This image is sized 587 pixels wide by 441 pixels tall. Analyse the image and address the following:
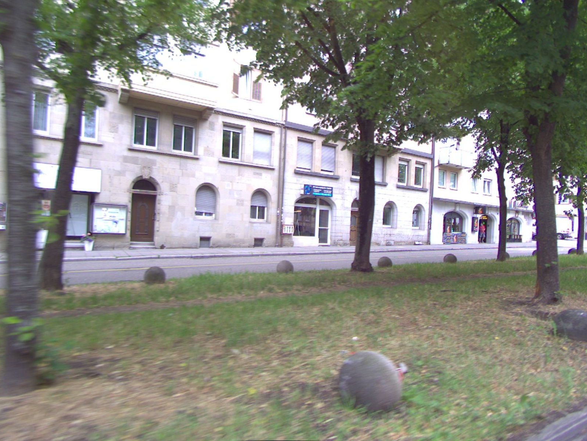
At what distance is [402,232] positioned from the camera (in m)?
26.8

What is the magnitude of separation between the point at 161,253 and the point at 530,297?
41.9 feet

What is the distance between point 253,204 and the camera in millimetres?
23829

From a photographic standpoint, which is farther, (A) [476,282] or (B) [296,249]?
(B) [296,249]

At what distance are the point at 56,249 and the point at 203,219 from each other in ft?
21.3

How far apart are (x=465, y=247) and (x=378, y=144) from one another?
49.4ft

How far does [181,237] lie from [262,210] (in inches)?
256

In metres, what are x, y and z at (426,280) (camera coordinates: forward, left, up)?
(7.95, -2.89, -1.26)

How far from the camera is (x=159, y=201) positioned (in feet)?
56.4

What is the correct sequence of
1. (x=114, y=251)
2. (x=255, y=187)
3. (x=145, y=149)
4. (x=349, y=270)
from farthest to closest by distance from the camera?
1. (x=255, y=187)
2. (x=145, y=149)
3. (x=114, y=251)
4. (x=349, y=270)

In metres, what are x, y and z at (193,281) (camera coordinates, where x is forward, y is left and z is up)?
(7.52, 2.10, -1.23)

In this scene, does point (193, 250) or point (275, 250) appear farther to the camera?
point (275, 250)

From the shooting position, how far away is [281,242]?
21029mm

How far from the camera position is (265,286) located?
23.6 feet

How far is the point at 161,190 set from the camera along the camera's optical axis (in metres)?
17.2

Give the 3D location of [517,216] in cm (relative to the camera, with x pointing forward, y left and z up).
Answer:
(3660, -2221, 35)

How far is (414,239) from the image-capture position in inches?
1080

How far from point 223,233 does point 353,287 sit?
522 inches

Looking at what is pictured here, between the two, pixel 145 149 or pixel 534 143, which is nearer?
pixel 534 143

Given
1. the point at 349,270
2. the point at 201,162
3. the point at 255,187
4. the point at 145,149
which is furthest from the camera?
the point at 255,187

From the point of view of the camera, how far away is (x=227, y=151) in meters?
23.9

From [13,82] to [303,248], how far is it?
1687cm

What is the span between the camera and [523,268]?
1178 centimetres
